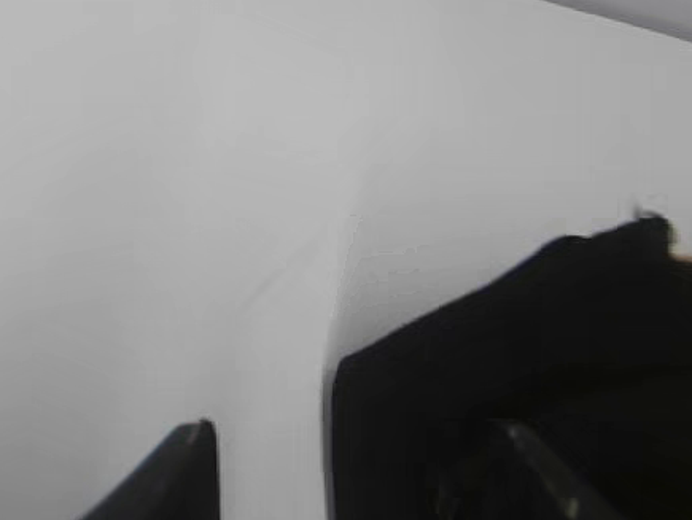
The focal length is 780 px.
Prompt: The spot at (139, 508) — depth?
[A] 89 mm
[B] 149 mm
[C] 53 mm
[D] 31 mm
Response: [A]

Prompt: Measure the straight-line distance from the spot at (511, 439) to the spot at (317, 391).
[A] 204 mm
[B] 287 mm
[C] 404 mm
[D] 145 mm
Response: [A]

Prompt: Okay, how far behind the spot at (511, 439) does the spot at (93, 487) sit?
[A] 143 mm
[B] 511 mm
[C] 76 mm
[D] 270 mm
Response: [A]

Prompt: Where along the depth axis is the spot at (317, 391), counting from the camera?
[A] 82 mm
[B] 311 mm
[C] 160 mm
Response: [B]

Prompt: How far apart, point to point, are the spot at (163, 463) and the spot at (139, 508)?
Response: 11 mm

